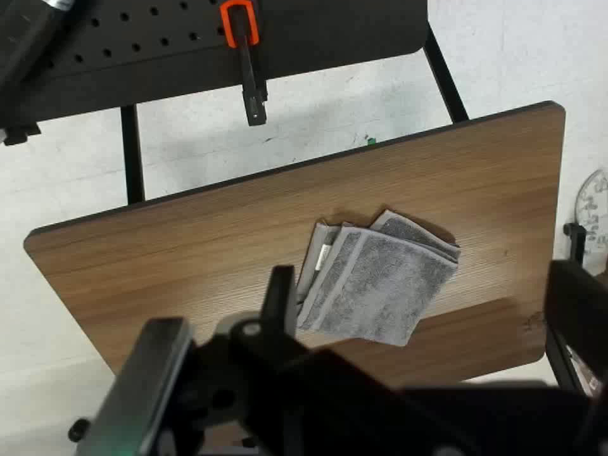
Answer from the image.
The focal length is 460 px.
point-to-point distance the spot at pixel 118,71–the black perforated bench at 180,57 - 5.7 centimeters
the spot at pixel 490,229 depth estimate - 59.3 centimeters
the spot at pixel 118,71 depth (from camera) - 44.5 centimeters
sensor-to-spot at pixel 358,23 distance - 43.4 centimeters
